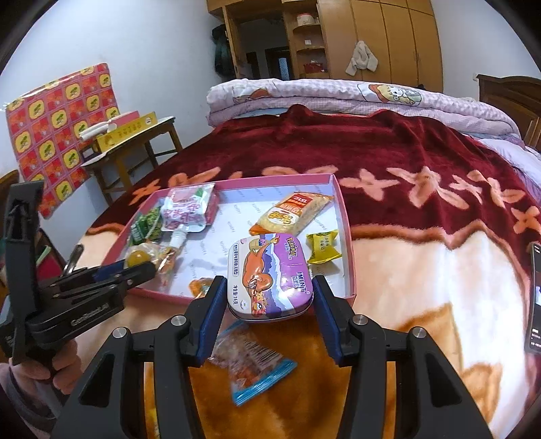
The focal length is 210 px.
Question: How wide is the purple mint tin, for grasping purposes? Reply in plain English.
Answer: The real-world width of the purple mint tin is close to 2 inches.

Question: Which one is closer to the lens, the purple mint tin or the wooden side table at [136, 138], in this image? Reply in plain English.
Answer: Of the purple mint tin and the wooden side table, nearest the camera position is the purple mint tin.

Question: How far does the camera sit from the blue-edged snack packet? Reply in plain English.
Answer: The camera depth at the blue-edged snack packet is 5 inches.

